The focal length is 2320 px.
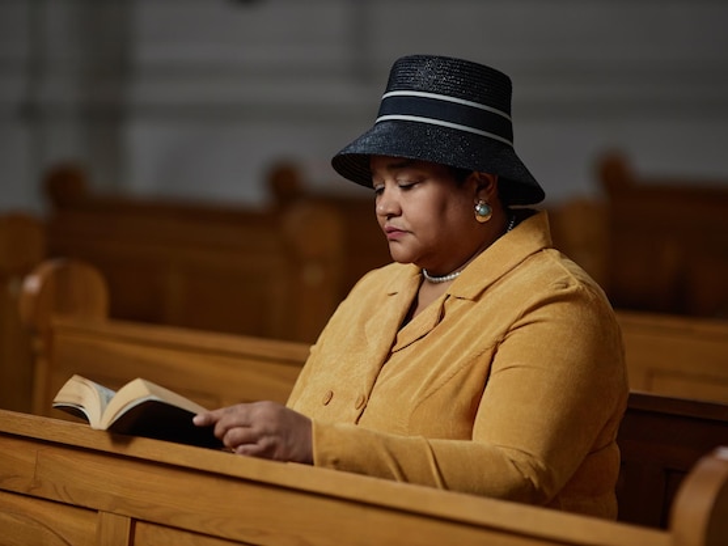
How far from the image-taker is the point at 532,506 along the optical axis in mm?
3523

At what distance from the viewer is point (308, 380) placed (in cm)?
487

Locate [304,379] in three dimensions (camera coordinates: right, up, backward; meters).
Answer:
(-0.13, -0.23, -4.96)

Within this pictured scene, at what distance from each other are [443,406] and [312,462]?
0.42 meters

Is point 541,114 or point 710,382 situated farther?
point 541,114

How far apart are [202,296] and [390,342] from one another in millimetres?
4849

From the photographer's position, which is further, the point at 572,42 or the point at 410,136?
the point at 572,42

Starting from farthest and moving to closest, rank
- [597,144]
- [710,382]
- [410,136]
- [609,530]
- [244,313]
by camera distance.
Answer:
[597,144] > [244,313] > [710,382] > [410,136] > [609,530]

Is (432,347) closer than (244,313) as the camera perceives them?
Yes

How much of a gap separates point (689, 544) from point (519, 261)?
1.38m

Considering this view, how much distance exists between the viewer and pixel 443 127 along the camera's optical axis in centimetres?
437

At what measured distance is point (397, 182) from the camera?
4460mm

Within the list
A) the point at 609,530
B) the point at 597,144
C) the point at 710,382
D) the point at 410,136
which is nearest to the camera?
the point at 609,530

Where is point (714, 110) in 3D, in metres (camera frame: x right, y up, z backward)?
(2.19, 1.02, -14.53)

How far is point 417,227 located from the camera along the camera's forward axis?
4438 mm

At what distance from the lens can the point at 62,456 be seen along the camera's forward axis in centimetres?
418

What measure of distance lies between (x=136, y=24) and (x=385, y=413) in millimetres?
11719

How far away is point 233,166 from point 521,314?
11.9 meters

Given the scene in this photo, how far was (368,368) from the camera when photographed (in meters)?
4.55

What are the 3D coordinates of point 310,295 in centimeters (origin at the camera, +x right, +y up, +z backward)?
(-20, -9, -888)

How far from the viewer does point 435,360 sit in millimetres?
4343

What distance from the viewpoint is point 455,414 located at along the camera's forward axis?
423 centimetres

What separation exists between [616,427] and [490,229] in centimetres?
52
